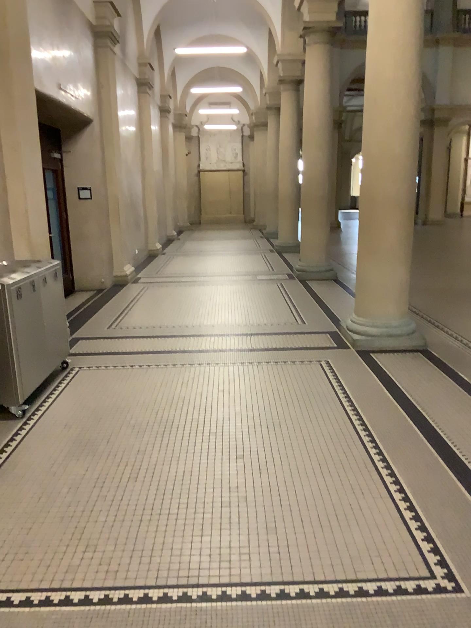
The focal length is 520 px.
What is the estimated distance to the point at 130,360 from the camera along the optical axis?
16.1 ft

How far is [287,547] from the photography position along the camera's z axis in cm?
235

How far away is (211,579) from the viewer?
2164mm

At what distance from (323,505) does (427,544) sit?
515 mm

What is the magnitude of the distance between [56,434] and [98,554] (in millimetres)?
1304

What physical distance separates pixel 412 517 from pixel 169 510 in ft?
3.92

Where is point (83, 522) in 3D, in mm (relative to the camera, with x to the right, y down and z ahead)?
(-740, 1055, 2551)

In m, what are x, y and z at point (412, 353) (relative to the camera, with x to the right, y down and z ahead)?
(1.68, 0.44, 4.93)

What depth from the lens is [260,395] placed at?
409 centimetres

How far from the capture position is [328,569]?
7.24ft

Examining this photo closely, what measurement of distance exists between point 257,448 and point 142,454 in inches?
28.0

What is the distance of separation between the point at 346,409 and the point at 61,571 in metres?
2.20

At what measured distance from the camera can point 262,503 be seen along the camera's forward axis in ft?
8.80

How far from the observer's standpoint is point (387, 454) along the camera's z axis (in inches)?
123

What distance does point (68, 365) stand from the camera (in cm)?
478

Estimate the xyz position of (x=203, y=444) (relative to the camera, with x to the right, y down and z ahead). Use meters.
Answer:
(-0.20, 0.87, 3.32)

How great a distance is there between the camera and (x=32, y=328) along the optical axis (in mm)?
3936
